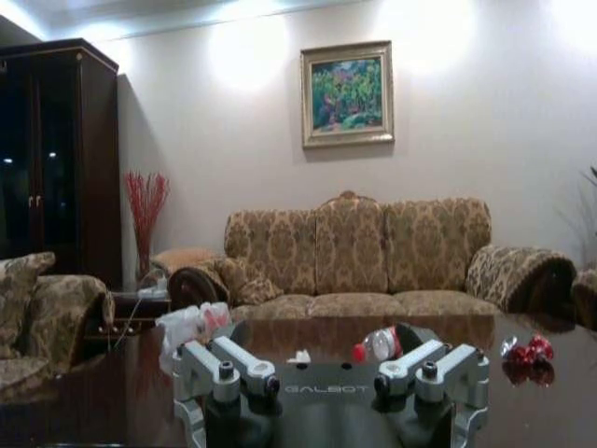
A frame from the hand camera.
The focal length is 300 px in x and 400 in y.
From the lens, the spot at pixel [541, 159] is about 2.53 meters away.
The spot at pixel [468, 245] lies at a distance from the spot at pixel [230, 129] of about 2.18 meters.
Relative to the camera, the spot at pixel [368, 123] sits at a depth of 2.73 meters.
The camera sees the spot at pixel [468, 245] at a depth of 2.25 meters.
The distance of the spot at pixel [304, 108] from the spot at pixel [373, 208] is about 0.96 meters.
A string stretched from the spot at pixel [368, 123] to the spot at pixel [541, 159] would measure 1.45 meters.
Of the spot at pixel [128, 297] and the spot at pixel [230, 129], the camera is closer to the spot at pixel [128, 297].
